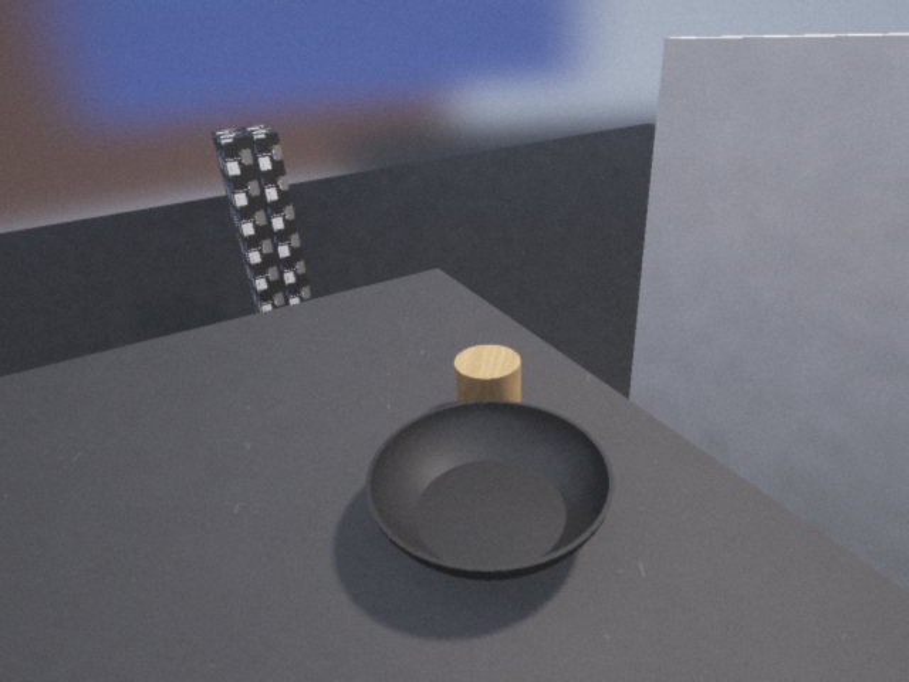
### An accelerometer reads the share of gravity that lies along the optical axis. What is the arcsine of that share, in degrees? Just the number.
29

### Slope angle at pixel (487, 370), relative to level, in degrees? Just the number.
0

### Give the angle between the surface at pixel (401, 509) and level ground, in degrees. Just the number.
44

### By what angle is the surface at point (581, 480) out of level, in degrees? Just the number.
48

